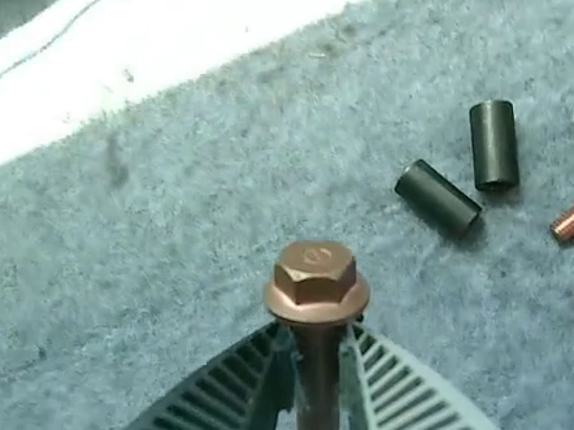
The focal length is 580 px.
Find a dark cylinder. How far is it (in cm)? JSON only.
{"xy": [491, 117], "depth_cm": 23.8}
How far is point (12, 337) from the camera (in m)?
0.288
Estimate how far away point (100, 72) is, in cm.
30.1
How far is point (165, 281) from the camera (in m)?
0.275
